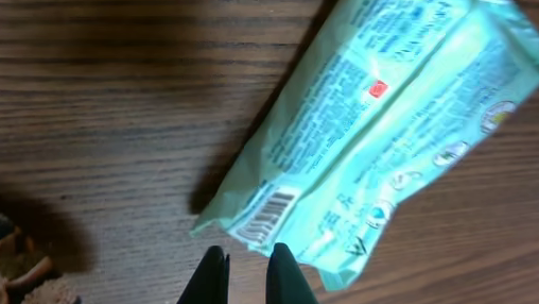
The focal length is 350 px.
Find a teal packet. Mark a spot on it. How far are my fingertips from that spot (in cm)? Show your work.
Where the fingertips would meet: pixel (238, 264), depth ≈ 9.5 cm
Teal packet: pixel (419, 68), depth ≈ 10.2 cm
Ahead = object depth − fingertip depth = 10.2 − 9.5 = 0.7 cm
Right of the fingertips ≈ 5.4 cm
Down from the fingertips ≈ -5.6 cm
Total distance = √(ahead² + right² + down²) = √(0.7² + 5.4² + (-5.6)²) = 7.8 cm
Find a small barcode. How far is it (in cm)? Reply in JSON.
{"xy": [257, 230], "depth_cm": 12.7}
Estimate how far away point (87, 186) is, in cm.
12.6
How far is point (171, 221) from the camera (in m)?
0.14
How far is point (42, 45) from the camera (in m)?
0.10
